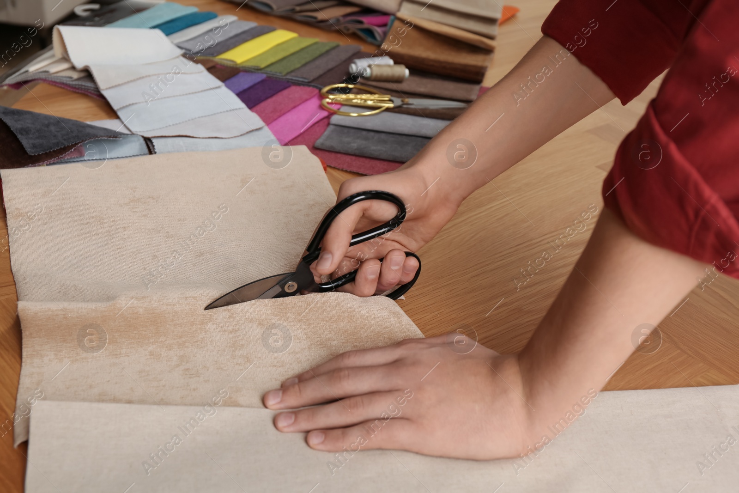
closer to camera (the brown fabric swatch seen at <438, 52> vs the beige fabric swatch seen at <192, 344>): the beige fabric swatch
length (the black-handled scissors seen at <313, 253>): 18.1 centimetres
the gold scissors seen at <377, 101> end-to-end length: 17.7 centimetres
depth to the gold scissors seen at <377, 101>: 97.9 centimetres
